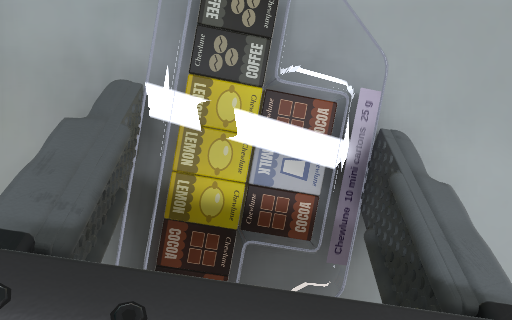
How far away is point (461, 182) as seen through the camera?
0.17 m

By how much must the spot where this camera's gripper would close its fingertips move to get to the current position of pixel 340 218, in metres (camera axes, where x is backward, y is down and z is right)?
(0.000, 0.027, 0.029)

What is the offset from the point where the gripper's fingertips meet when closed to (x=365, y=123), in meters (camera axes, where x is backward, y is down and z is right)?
(0.002, -0.006, 0.038)

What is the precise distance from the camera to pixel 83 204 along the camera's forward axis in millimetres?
91

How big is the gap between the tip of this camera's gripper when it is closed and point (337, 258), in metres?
0.05

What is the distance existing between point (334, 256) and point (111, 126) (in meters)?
0.09

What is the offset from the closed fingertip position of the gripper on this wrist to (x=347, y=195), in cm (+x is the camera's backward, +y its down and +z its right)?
(0.0, 1.9, 3.2)

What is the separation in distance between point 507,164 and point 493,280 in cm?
9.8

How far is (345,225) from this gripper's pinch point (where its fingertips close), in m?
0.04

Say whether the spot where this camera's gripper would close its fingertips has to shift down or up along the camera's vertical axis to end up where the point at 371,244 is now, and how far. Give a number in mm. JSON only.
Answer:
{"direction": "down", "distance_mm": 32}

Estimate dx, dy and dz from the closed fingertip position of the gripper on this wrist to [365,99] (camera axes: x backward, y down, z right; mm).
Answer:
(2, -14, 37)

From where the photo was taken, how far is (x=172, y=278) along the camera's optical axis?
0.07m

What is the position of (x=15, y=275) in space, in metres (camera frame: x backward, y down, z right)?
(-0.061, 0.016, -0.033)

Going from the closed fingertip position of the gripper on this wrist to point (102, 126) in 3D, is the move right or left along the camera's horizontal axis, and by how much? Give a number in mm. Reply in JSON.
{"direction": "left", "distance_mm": 40}

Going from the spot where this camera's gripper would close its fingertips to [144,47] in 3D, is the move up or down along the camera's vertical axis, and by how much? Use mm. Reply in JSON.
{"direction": "up", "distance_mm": 34}

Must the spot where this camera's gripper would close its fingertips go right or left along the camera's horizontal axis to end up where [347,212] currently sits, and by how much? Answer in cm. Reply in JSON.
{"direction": "right", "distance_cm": 3.2}

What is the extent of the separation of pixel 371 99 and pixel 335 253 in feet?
0.18

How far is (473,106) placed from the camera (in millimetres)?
172

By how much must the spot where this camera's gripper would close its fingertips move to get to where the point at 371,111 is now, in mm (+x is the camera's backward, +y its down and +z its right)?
(2, -10, 40)

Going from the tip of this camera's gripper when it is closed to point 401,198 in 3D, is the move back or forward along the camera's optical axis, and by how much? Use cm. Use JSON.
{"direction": "back", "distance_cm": 3.5}
